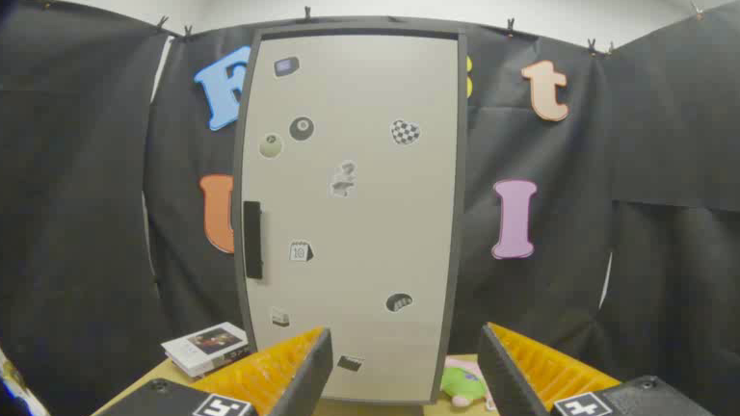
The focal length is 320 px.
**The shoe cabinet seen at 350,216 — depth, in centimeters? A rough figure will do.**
52 centimeters

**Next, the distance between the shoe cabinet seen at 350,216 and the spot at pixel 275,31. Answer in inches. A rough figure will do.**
17 inches

